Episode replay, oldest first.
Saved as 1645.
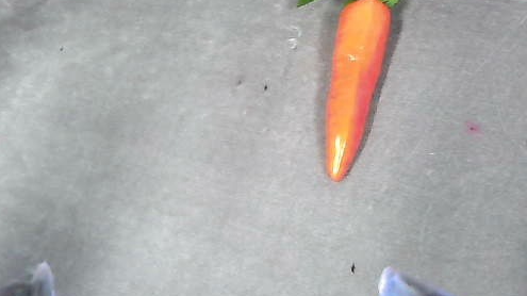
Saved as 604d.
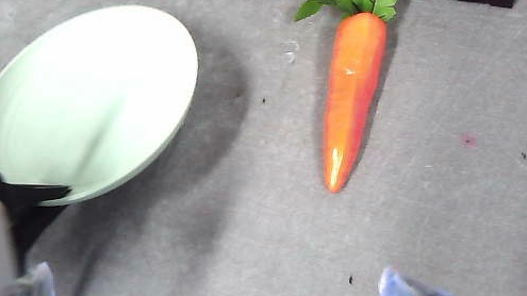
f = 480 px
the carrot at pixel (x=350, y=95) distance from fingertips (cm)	25.7
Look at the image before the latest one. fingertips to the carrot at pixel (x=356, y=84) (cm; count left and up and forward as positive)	(-9.9, 1.7, 23.6)
